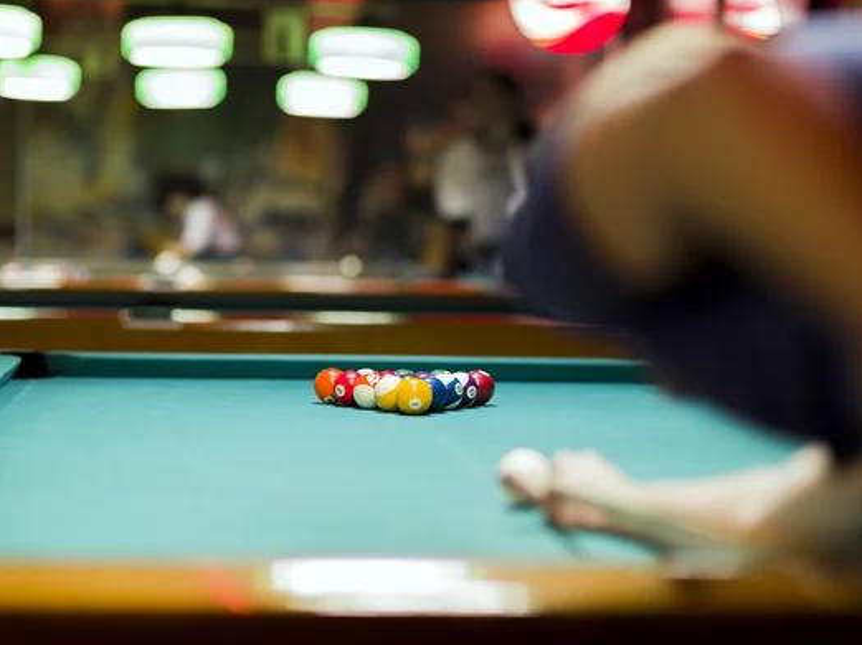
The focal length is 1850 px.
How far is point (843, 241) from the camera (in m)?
1.590
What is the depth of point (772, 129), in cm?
159.5
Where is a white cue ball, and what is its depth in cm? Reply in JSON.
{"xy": [524, 475], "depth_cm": 179.0}
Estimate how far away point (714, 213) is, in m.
1.605
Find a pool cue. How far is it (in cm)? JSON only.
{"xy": [669, 535], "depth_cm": 171.3}
